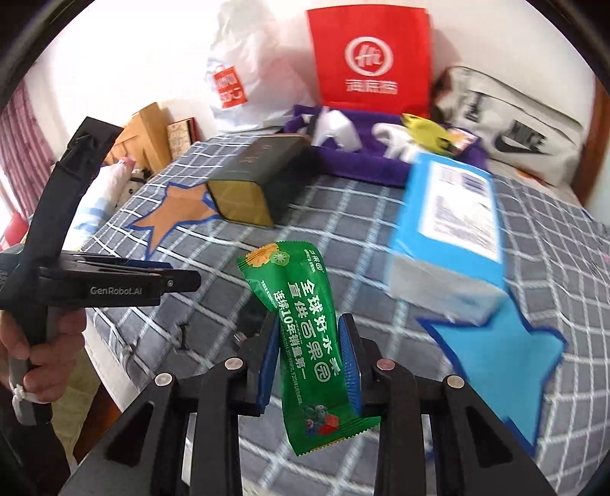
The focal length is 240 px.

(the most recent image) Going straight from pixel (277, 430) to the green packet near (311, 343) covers 0.080 m.
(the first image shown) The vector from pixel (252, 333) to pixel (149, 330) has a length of 0.113 m.
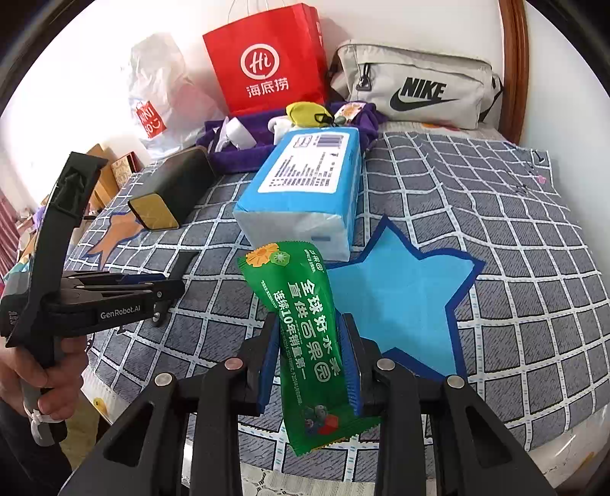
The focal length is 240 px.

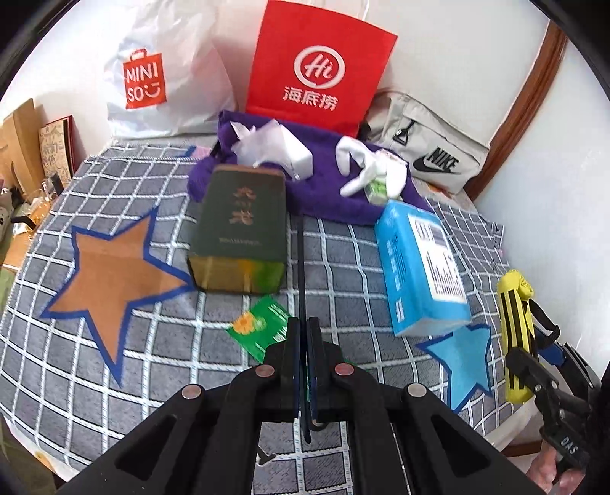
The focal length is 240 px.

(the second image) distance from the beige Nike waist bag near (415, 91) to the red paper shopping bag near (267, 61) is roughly 0.300 m
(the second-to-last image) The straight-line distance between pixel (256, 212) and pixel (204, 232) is 0.119 m.
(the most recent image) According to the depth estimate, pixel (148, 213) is 0.236 m from the camera.
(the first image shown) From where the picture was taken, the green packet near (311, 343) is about 0.110 m away.
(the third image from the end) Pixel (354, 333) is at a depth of 0.097 m.
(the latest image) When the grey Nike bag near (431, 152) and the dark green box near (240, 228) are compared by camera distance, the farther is the grey Nike bag.
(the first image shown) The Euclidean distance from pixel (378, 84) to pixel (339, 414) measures 0.490 m.
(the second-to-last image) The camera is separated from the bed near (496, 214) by 0.195 m.
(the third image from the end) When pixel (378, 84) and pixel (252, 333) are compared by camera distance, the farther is pixel (378, 84).
